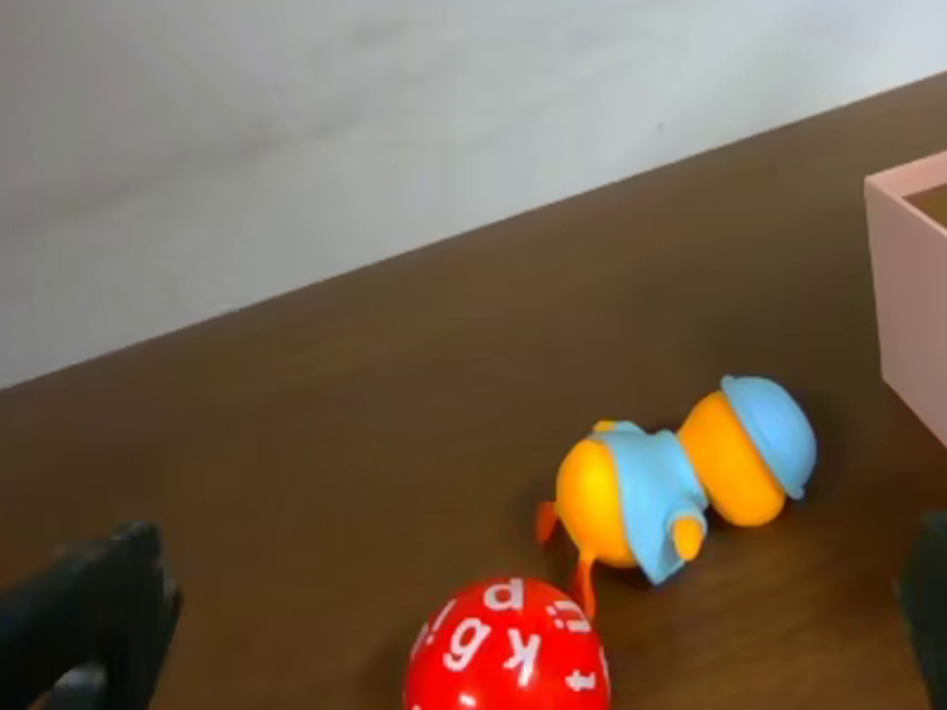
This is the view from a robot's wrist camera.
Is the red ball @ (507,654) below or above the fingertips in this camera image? below
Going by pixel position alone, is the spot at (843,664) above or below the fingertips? below
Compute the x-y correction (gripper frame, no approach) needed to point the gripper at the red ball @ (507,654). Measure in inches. 0.4 in to the left; 4.5 in down
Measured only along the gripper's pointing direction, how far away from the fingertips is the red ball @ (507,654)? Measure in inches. 3.0 in
